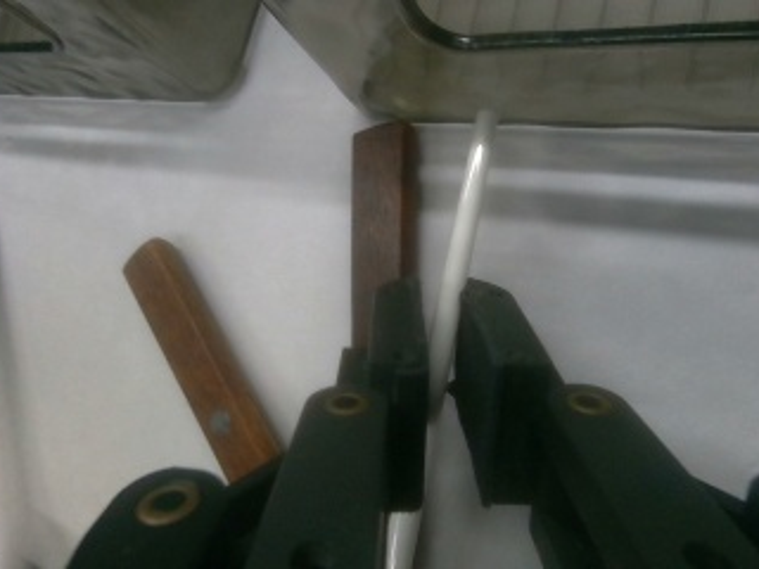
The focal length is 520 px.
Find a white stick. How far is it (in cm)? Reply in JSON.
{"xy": [404, 525], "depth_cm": 10.7}
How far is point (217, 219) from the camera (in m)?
0.154
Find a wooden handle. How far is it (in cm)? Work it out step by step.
Pixel: (171, 304)
Endpoints: (175, 369), (225, 344)
Span in pixels = sqrt((225 - 175)^2 + (369 - 344)^2) = 56 px
Physical span: about 1.5 cm
Distance = focal length * physical span / span in pixels = 520 * 1.5 / 56 = 13.9 cm
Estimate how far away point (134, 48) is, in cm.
13.7
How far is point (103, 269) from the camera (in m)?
0.169
